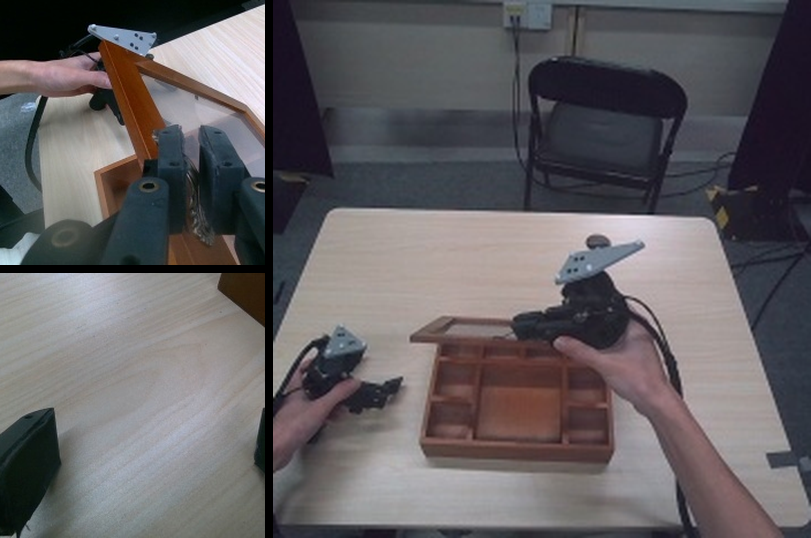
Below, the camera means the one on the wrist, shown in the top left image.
Prompt: Which is nearest the camera out of pixel (249, 182) and pixel (51, 182)?
Response: pixel (249, 182)

Prompt: Which is nearest the camera out of pixel (259, 225) and pixel (197, 19)?
Response: pixel (259, 225)

Prompt: Which is nearest the camera out of pixel (99, 99) and pixel (60, 196)?
Response: pixel (60, 196)

